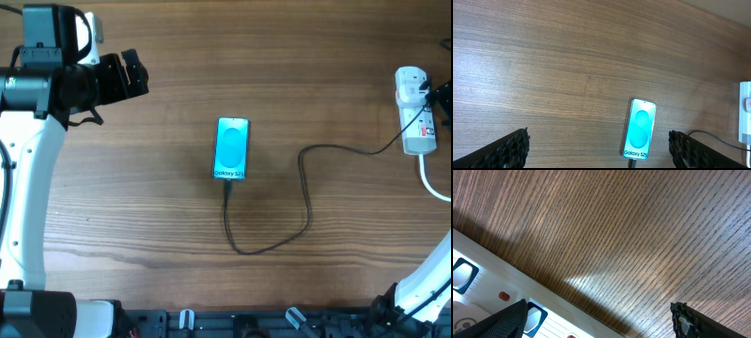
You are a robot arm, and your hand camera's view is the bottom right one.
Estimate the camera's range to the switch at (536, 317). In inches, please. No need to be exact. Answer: The camera is 4 in from the switch at (536, 317).
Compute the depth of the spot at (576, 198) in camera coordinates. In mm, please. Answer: I'd say 99 mm.
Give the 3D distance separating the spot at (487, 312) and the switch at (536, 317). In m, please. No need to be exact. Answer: I'd say 0.03 m.
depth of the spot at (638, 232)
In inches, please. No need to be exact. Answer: I'd estimate 4 in.
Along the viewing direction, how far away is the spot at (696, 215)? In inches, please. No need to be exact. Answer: Approximately 4 in.
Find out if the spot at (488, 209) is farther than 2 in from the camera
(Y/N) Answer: Y
